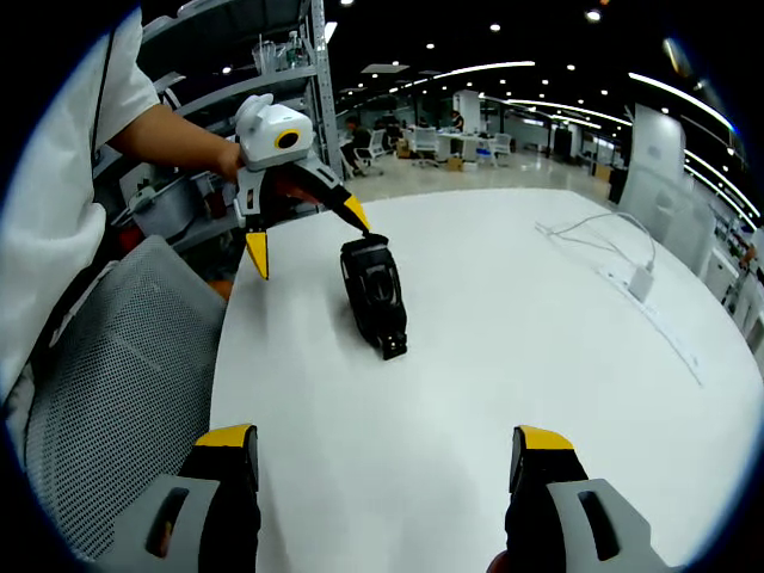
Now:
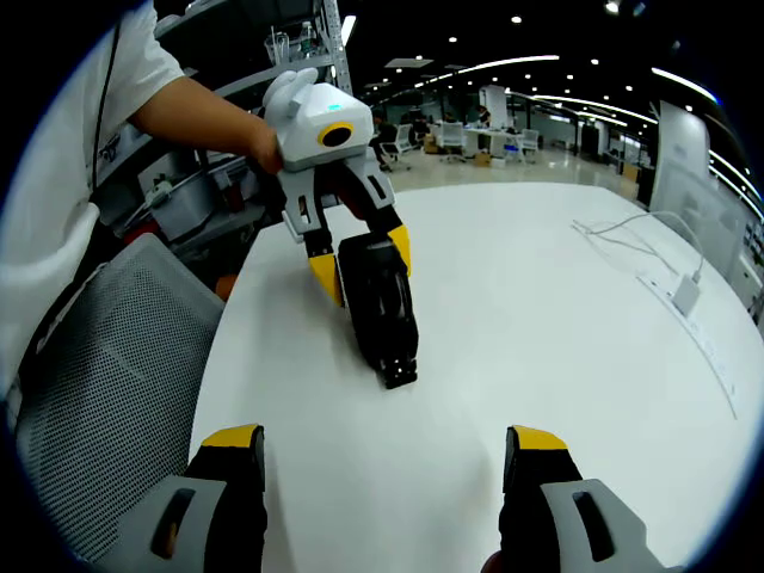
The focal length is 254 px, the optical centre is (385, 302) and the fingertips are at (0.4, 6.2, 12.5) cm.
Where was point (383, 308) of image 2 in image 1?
[382, 294]
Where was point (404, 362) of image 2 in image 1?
[396, 338]
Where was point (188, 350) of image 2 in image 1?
[196, 343]
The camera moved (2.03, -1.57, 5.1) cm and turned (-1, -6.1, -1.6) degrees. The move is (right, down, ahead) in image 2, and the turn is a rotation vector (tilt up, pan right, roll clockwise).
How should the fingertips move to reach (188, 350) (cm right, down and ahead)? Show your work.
Match in image 1: (196, 343)
Lens distortion: too large to triangulate
Estimated depth: about 23.5 cm
Right of the camera: about -23.9 cm
Down from the camera: about 5.7 cm
From the fingertips = (right, down, depth) - fingertips = (-23.9, 5.7, 23.5) - (0.4, 6.2, 12.5) = (-24.3, -0.5, 11.0) cm
Would the fingertips close on that exact spot? no
